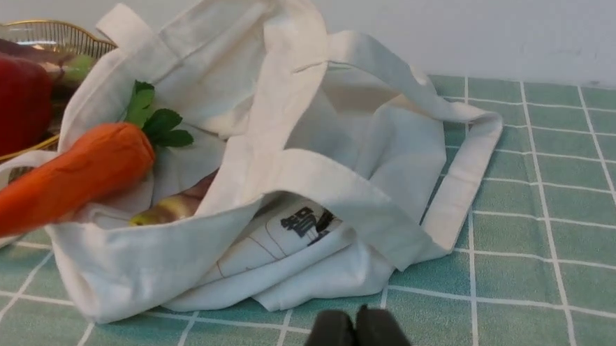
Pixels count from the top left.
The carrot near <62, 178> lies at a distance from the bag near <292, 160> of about twelve centimetres.
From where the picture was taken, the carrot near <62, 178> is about thirty-two centimetres away.
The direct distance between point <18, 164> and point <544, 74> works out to forty-three centimetres.
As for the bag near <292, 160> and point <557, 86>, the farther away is point <557, 86>.
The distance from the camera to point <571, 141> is forty-eight centimetres.
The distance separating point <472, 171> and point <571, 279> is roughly eleven centimetres.
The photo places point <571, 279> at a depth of thirty-five centimetres.
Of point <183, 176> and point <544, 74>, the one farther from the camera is point <544, 74>.
